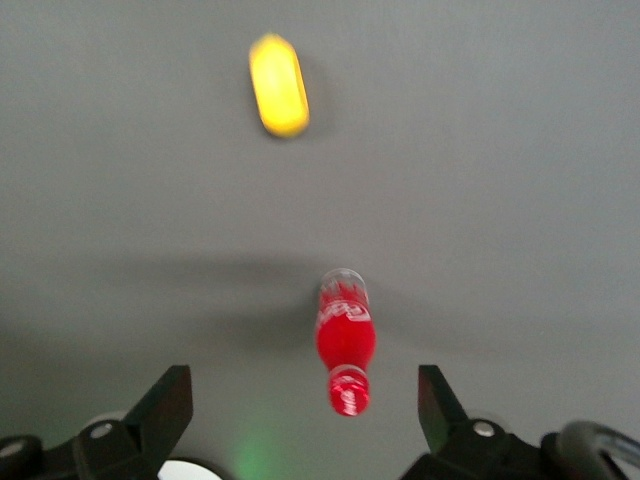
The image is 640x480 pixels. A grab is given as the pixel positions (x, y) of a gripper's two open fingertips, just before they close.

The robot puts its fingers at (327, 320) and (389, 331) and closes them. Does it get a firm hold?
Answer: No

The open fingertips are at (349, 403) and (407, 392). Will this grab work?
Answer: No

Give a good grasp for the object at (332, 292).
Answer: [[307, 384], [386, 353]]

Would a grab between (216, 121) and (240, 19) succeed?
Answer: No

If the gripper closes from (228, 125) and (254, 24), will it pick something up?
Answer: No

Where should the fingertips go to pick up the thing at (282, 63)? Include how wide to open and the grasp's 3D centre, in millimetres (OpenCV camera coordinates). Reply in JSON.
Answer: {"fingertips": [[247, 97], [316, 85]], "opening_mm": 63, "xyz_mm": [-38, -133, 344]}

